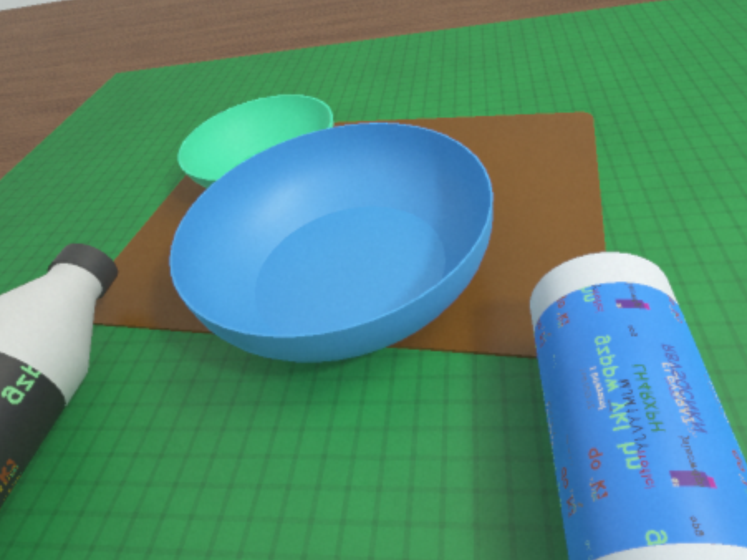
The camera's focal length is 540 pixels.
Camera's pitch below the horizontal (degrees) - 44°
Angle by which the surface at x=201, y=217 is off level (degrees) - 83°
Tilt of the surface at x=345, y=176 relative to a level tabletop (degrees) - 48°
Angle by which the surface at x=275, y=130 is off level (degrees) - 48°
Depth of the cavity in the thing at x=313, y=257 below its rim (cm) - 4cm
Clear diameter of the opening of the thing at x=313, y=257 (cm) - 15cm
